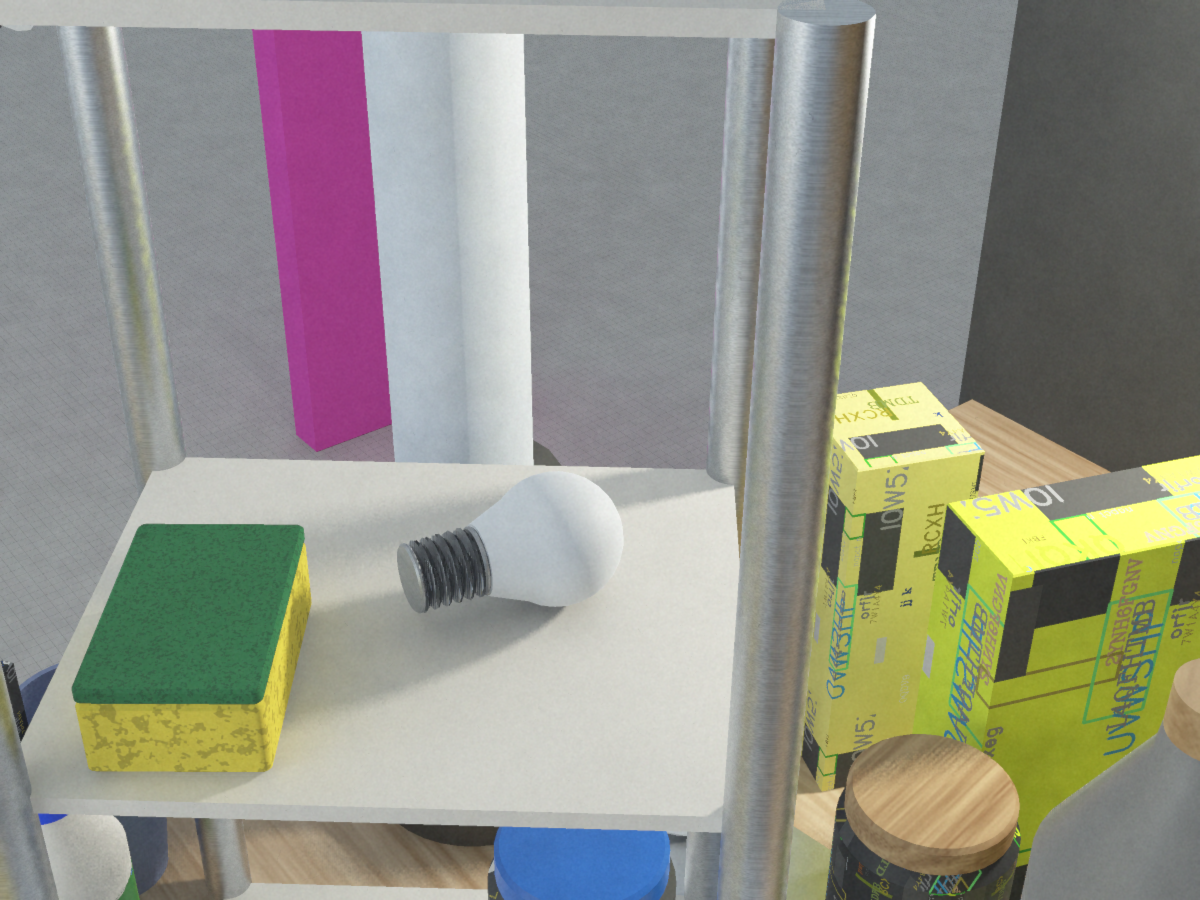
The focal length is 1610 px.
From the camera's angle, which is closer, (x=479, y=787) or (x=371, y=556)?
(x=479, y=787)

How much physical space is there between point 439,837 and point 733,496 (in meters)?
0.29

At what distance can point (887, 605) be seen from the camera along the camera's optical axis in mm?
807

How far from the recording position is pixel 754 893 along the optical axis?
49.8 cm

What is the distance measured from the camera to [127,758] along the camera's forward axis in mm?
504

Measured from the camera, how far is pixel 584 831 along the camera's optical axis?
2.110 feet

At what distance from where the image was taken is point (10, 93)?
3.97m

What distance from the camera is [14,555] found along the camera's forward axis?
92.56 inches

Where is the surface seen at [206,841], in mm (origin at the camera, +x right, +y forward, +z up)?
(-188, 771, -187)

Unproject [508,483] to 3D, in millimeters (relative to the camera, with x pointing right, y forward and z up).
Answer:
(-37, 651, -14)

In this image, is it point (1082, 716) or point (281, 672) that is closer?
point (281, 672)

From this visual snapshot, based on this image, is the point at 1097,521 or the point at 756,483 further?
the point at 1097,521

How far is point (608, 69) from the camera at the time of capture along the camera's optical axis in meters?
4.15

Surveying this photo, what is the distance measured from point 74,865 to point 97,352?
2.33 metres

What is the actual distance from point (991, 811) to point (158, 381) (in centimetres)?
37.9

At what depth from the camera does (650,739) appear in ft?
1.72

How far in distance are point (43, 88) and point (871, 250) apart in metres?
2.13
